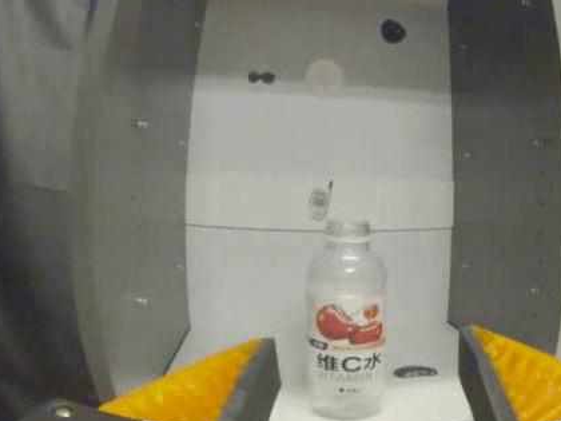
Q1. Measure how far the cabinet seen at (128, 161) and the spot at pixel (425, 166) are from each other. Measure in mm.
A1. 374 mm

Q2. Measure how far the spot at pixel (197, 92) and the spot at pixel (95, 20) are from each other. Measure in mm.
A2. 279 mm

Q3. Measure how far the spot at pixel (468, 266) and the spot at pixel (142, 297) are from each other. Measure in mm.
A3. 367 mm

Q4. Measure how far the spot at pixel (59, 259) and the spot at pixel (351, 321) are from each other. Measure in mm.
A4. 702 mm

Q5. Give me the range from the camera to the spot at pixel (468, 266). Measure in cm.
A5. 48.3 cm

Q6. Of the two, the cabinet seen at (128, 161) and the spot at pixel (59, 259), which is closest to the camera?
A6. The cabinet seen at (128, 161)

